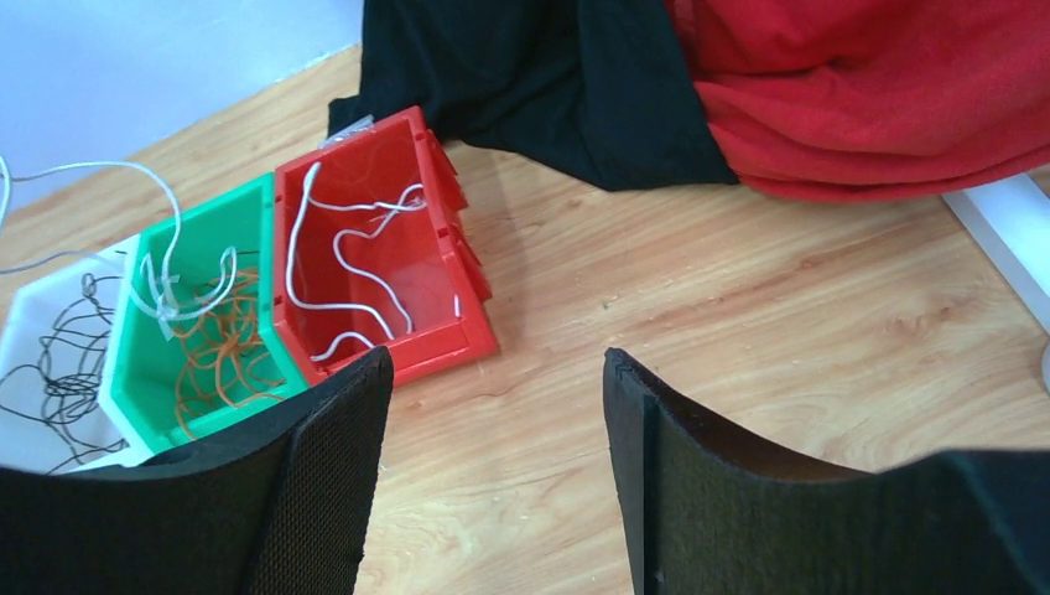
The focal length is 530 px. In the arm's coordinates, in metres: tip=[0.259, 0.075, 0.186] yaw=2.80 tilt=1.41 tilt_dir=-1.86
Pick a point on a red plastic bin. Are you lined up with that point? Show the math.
Red plastic bin: pixel (391, 158)
Going straight down, the gripper lands at: (612, 485)
Error right in the picture ≈ -0.135 m
Error up in the picture ≈ 0.233 m
Picture right, in the arm's axes = (cos(yaw), sin(yaw)) = (cos(2.80), sin(2.80)) = (-0.942, 0.335)
Picture up, in the arm's axes = (-sin(yaw), cos(yaw)) = (-0.335, -0.942)
Move = error right × picture right + error up × picture up = -0.135 × (-0.942, 0.335) + 0.233 × (-0.335, -0.942) = (0.049, -0.265) m
New position = tip + move = (0.259, 0.075) + (0.049, -0.265) = (0.308, -0.190) m
Length of the move = √(0.049² + (-0.265)²) = 0.269 m
Lined up (within 0.02 m)? 0.269 ≥ 0.02, so no
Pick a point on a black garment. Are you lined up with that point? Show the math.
Black garment: pixel (549, 79)
Going straight down, the gripper lands at: (612, 485)
Error right in the picture ≈ -0.018 m
Error up in the picture ≈ 0.310 m
Picture right, in the arm's axes = (cos(yaw), sin(yaw)) = (cos(2.80), sin(2.80)) = (-0.942, 0.335)
Picture up, in the arm's axes = (-sin(yaw), cos(yaw)) = (-0.335, -0.942)
Move = error right × picture right + error up × picture up = -0.018 × (-0.942, 0.335) + 0.310 × (-0.335, -0.942) = (-0.087, -0.298) m
New position = tip + move = (0.259, 0.075) + (-0.087, -0.298) = (0.172, -0.223) m
Length of the move = √((-0.087)² + (-0.298)²) = 0.310 m
Lined up (within 0.02 m)? 0.310 ≥ 0.02, so no
